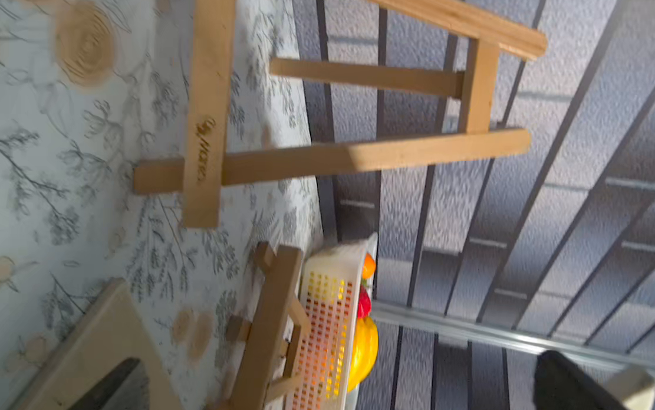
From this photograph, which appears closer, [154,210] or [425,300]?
[154,210]

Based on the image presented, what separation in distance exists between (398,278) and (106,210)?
83.8 centimetres

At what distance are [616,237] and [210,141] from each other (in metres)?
0.765

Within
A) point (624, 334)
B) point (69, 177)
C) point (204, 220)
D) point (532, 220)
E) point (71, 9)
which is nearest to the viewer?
point (71, 9)

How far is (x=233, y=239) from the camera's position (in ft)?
1.360

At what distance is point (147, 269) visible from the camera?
284 mm

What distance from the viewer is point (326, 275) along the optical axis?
68.8 centimetres

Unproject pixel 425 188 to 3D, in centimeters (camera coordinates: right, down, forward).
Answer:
(18.2, -3.2, 73.2)

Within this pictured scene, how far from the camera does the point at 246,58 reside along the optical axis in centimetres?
36.8

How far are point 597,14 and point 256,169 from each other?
1.411 ft

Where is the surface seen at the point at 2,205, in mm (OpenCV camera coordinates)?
(-138, -1, 174)

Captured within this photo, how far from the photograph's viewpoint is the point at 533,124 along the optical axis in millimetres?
566

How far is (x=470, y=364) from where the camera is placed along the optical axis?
105.3 cm

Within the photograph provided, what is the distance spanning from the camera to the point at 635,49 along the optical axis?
446 mm

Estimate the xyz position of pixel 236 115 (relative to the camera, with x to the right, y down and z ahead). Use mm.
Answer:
(-85, -80, 370)

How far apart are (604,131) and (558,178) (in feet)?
0.350

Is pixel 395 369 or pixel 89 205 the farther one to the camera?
pixel 395 369

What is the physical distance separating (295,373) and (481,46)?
1.776ft

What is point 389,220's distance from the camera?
836 millimetres

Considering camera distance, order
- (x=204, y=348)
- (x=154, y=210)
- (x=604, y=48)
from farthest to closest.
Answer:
(x=604, y=48) → (x=204, y=348) → (x=154, y=210)

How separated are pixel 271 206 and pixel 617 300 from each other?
78.2cm

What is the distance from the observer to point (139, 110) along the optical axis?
243mm

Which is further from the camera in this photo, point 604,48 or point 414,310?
point 414,310
